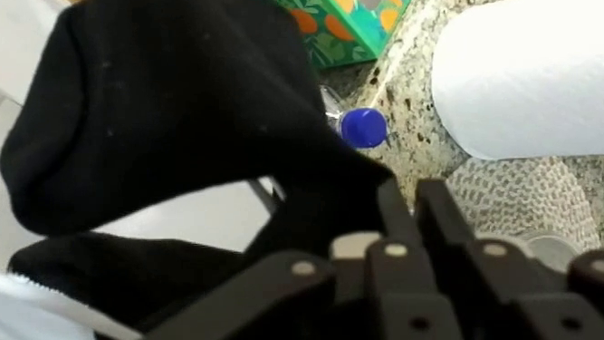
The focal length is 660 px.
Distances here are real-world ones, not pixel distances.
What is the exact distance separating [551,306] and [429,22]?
558 millimetres

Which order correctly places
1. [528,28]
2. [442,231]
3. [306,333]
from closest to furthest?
[306,333] → [442,231] → [528,28]

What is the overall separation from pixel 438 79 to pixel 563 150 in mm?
128

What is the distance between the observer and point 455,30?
62.8cm

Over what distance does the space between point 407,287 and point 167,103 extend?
0.09 metres

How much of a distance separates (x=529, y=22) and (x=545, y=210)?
0.27 meters

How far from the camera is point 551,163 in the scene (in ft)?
2.49

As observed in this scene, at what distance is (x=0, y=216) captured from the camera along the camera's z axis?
49.2cm

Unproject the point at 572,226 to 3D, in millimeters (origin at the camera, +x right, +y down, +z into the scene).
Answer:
(319, 66, 787)

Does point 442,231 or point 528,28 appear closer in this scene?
point 442,231

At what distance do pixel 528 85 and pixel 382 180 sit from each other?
430 millimetres

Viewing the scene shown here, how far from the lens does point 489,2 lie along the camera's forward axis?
68.8cm

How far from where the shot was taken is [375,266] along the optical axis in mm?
123

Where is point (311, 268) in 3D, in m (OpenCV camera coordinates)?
(0.002, 0.018, 0.122)

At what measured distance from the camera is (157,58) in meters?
0.18

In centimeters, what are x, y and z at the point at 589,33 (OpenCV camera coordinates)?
(22.2, -10.6, 51.3)

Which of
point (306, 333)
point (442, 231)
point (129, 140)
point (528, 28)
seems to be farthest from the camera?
point (528, 28)

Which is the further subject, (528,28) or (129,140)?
(528,28)

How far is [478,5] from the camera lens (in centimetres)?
64.4

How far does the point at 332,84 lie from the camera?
669 millimetres

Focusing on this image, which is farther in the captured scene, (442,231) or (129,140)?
(129,140)

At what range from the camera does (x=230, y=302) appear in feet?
0.37
